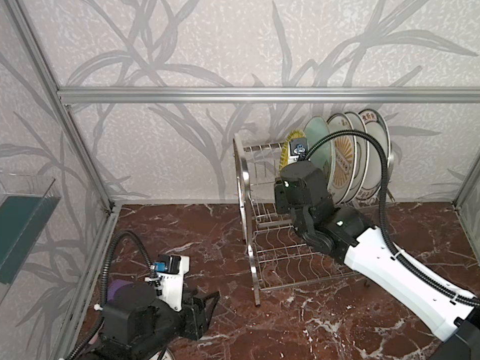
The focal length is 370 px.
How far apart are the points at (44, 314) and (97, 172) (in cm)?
45.6
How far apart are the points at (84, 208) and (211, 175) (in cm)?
40.7
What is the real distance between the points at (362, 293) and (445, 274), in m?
0.26
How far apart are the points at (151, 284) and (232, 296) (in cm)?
44.8
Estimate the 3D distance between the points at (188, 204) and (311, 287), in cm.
50.6
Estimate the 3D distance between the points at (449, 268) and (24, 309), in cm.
112.8
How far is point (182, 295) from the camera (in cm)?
60.9
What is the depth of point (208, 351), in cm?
91.7
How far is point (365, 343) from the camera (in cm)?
93.5
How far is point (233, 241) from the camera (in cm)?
113.3
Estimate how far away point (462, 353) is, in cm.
47.3
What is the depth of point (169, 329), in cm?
58.7
